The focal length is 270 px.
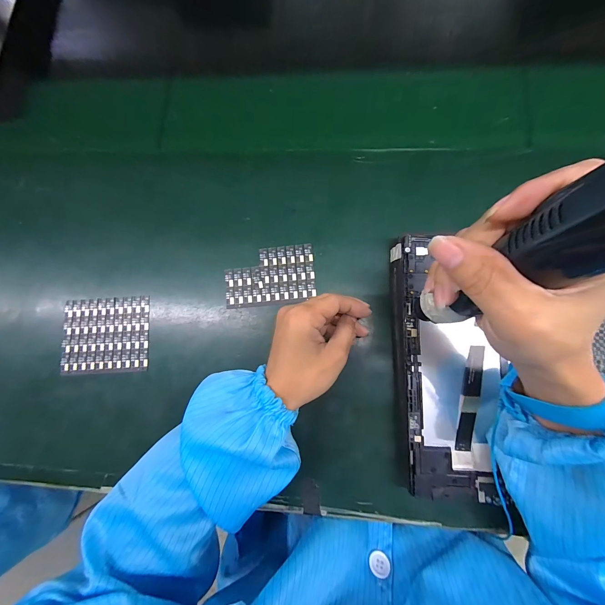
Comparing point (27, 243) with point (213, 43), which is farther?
point (213, 43)

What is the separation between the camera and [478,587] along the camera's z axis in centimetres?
22.0

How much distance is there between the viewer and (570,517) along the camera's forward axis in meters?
0.183

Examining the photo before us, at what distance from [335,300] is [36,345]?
347 mm

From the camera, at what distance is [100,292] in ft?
1.015

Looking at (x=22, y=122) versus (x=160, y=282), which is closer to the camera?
(x=160, y=282)

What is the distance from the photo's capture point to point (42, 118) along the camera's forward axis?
390mm

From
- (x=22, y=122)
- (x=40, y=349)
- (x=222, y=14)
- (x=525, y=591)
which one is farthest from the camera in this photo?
(x=222, y=14)

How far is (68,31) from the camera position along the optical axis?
425 mm

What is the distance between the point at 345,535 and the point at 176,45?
89.8 cm

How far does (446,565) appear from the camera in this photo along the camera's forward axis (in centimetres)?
23.7

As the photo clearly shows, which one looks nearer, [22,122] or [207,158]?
[207,158]

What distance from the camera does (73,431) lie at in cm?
30.3

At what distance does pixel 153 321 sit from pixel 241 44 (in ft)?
2.598

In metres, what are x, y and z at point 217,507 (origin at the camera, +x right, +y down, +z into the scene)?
(-0.068, 0.164, 0.214)

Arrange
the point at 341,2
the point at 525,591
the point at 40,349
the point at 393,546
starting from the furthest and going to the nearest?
1. the point at 341,2
2. the point at 40,349
3. the point at 393,546
4. the point at 525,591

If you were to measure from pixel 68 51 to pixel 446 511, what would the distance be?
843 millimetres

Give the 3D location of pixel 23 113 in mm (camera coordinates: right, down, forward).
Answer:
(-387, -262, 372)

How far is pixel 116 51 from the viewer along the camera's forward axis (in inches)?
19.23

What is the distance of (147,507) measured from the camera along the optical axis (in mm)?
212

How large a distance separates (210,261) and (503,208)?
10.77 inches

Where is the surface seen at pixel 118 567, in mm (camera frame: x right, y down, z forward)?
(-141, 203, 206)

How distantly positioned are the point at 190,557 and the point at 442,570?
8.46 inches
